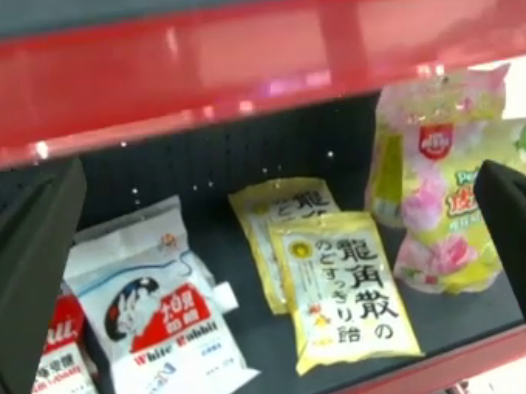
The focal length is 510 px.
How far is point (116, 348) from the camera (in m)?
0.502
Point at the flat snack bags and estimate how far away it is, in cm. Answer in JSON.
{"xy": [347, 291], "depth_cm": 56.1}
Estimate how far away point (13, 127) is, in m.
0.174
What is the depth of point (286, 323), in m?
0.558
